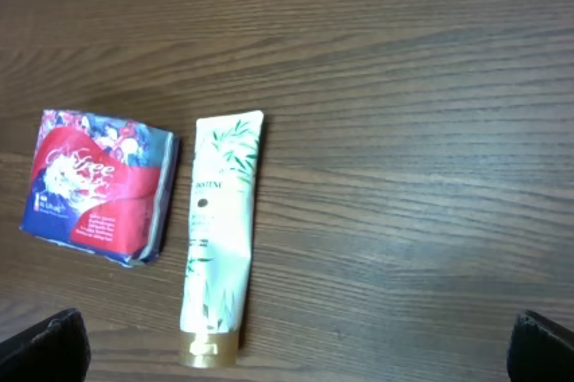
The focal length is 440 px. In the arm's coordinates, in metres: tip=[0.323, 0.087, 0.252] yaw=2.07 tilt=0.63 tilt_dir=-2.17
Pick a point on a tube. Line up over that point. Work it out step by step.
Tube: at (229, 133)
Spot straight below the gripper: (401, 259)
Error right in the picture ~ -0.143 m
Error up in the picture ~ 0.105 m
Picture right, in the arm's axes = (cos(yaw), sin(yaw)) = (cos(2.07), sin(2.07)) = (-0.479, 0.878)
Picture up, in the arm's axes = (-sin(yaw), cos(yaw)) = (-0.878, -0.479)
Move = error right * picture right + error up * picture up = -0.143 * (-0.479, 0.878) + 0.105 * (-0.878, -0.479) = (-0.024, -0.176) m
Goal = tip + move = (0.323, 0.087) + (-0.024, -0.176) = (0.299, -0.089) m
Distance to move = sqrt((-0.024)**2 + (-0.176)**2) = 0.178 m
Lined up already (within 0.02 m)? 0.178 >= 0.02, so no
